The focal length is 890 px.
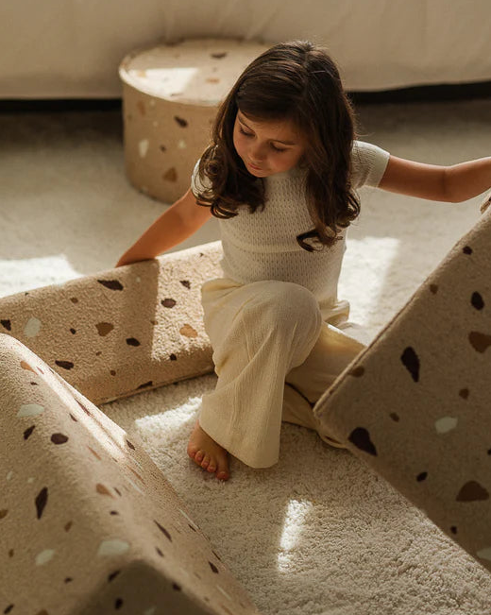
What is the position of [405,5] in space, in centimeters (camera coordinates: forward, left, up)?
(209, -38, 72)

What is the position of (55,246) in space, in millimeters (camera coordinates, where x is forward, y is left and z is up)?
(1895, 403, 131)

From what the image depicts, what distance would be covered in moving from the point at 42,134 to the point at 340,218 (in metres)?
1.24

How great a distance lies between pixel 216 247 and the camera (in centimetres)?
164

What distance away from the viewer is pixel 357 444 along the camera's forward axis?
912 mm

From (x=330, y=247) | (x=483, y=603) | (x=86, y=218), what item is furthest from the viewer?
(x=86, y=218)

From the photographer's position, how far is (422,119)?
2.41 metres

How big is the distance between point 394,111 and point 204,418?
136 centimetres

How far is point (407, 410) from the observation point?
0.92 metres

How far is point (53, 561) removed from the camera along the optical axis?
2.88 ft

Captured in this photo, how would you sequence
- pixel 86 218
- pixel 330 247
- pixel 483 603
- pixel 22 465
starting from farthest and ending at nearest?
pixel 86 218
pixel 330 247
pixel 483 603
pixel 22 465

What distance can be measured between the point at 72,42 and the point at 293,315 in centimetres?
108

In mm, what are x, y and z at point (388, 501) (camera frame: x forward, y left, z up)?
(1310, -211, -286)

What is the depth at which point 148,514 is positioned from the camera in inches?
38.9

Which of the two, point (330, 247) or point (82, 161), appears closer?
point (330, 247)

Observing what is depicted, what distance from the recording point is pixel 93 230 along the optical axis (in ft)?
6.39

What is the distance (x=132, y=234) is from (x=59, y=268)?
19 centimetres

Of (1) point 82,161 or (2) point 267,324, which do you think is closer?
(2) point 267,324

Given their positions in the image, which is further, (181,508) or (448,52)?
(448,52)

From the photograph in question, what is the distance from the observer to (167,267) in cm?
158

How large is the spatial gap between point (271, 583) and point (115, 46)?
1363mm

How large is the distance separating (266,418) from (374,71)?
1185 millimetres

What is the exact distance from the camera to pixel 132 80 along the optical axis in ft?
6.37
